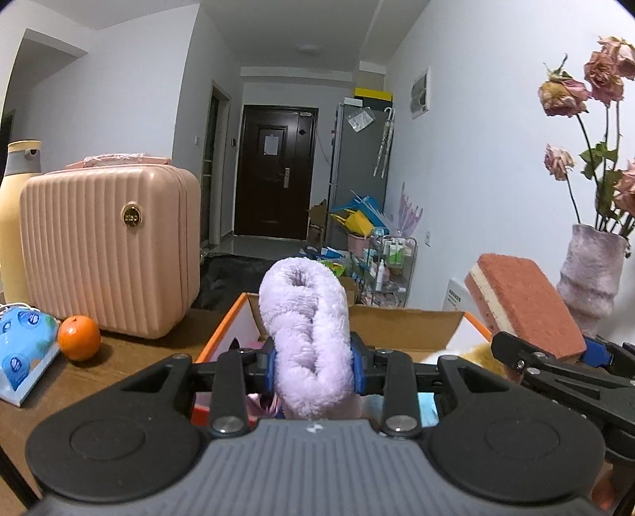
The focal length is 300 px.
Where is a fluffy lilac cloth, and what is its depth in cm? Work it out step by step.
Pixel: (303, 300)
Opposite edges: (275, 344), (349, 334)
Span in pixels = √((349 - 275)² + (344 - 334)²) = 75 px
True span ≈ 3.3 cm
Depth = focal length × true span / span in pixels = 300 × 3.3 / 75 = 13.2 cm
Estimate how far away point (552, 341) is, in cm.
14.0
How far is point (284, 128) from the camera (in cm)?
427.7
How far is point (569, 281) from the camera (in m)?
0.383
